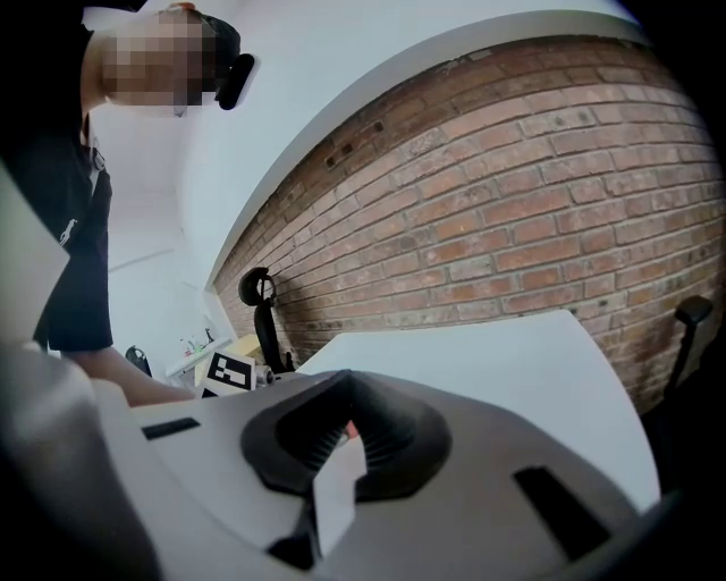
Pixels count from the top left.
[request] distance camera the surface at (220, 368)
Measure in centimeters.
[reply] Approximately 15.3 cm.
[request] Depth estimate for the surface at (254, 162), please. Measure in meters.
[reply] Roughly 0.475 m.
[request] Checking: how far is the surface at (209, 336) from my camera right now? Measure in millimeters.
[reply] Estimated at 1600 mm.
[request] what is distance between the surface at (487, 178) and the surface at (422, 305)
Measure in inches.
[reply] About 14.8 in apart.
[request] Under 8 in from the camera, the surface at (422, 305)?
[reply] Nope.
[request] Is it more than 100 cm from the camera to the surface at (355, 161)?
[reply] Nope.
